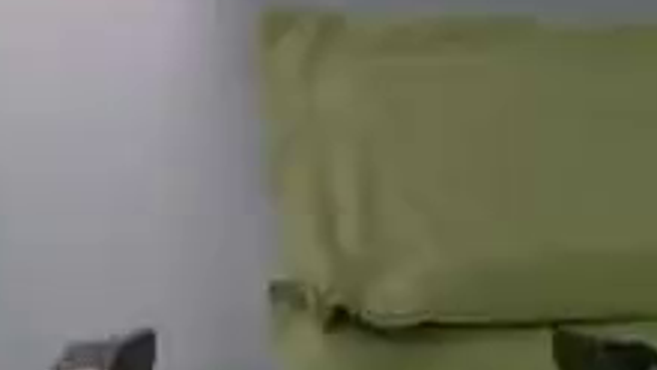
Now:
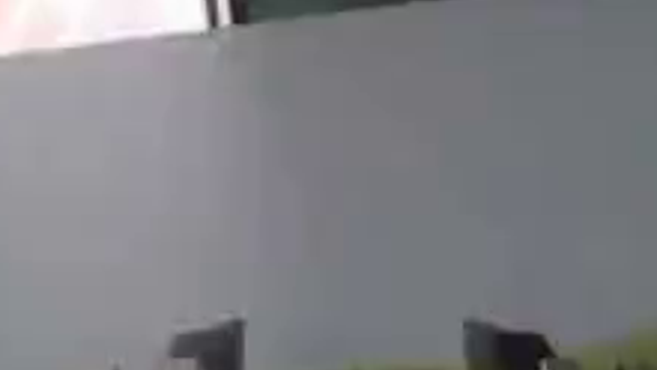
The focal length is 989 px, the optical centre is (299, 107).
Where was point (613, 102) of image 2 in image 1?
[442, 47]
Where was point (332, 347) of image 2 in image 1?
[177, 151]
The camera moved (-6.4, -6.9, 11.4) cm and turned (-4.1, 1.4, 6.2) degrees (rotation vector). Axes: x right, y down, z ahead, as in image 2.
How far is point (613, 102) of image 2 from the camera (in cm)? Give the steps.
Same point in image 1: (442, 47)
Lens distortion: small
With the camera's turn undone = (442, 47) rotated by (4.1, -1.4, -6.2) degrees = (407, -38)
Disparity in x = 407 - 613 = -206 px
Pixels from centre = 407 - 299 = 108 px
Depth = (focal length * move right - pixels from centre * move ahead) / disparity = (989 * (-6.4) - 108 * 11.4) / (-206) = (-6329.6 - 1231.2) / (-206) = -7560.8 / (-206) = 36.7 cm
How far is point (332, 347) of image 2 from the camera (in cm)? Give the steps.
Same point in image 1: (177, 151)
Lens distortion: small
With the camera's turn undone = (177, 151) rotated by (4.1, -1.4, -6.2) degrees = (154, 95)
Disparity in y = 95 - 347 = -252 px
Pixels from centre = 95 - 107 = -12 px
Depth = (focal length * move down - pixels from centre * move ahead) / disparity = (989 * (-6.9) - (-12) * 11.4) / (-252) = (-6824.1 - (-136.8)) / (-252) = -6687.3 / (-252) = 26.5 cm
